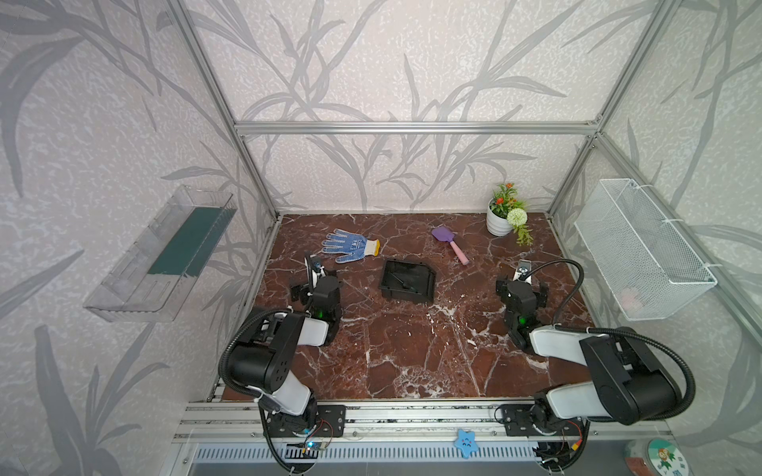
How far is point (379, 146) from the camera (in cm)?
104.2
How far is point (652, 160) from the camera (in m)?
0.794
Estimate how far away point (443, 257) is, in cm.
109.4
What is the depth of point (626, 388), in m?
0.437
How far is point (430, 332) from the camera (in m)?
0.911
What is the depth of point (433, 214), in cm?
125.5
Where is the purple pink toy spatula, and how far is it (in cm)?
(441, 232), 116.9 cm
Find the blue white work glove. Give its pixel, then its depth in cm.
(352, 247), 111.7 cm
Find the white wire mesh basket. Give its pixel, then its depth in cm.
(647, 264), 65.6 cm
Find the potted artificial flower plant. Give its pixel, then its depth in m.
(508, 214), 1.038 m
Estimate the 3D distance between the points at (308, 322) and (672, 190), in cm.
93.4
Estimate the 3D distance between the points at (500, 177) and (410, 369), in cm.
78.6
